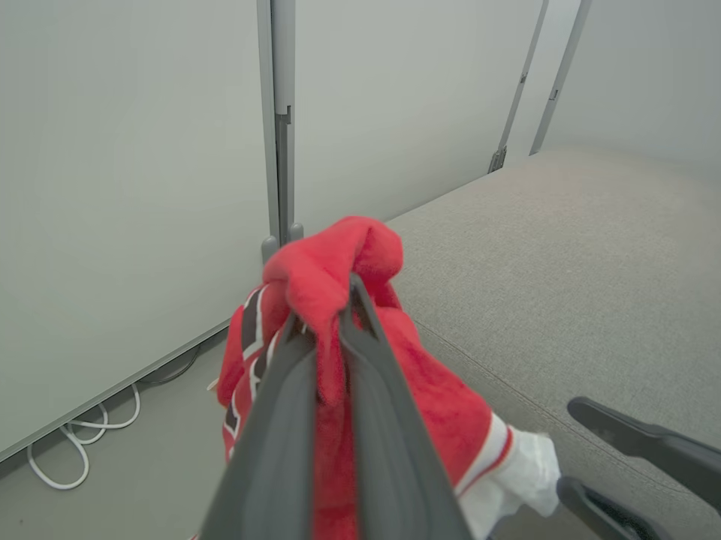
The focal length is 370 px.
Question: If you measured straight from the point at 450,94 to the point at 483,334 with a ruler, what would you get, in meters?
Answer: 0.852 m.

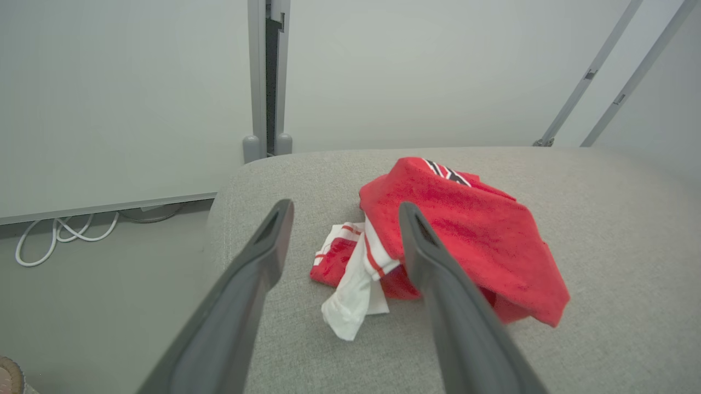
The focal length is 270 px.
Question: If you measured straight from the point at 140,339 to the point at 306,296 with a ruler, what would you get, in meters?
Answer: 0.476 m.

